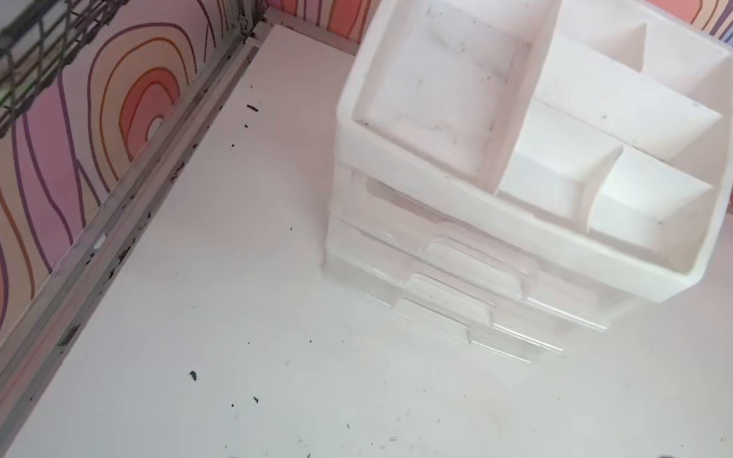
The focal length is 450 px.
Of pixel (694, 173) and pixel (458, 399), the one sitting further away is pixel (458, 399).
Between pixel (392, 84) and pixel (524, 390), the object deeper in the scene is pixel (524, 390).
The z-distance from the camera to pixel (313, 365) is 16.3 in.
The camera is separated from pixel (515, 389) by 16.6 in.
